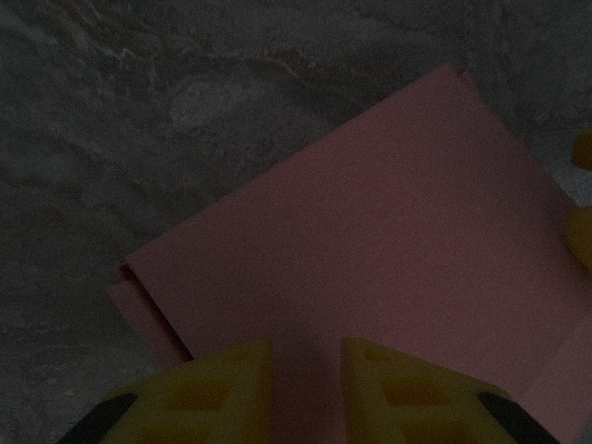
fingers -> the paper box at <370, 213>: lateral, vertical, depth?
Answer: 20 mm right; 25 mm up; 37 mm forward
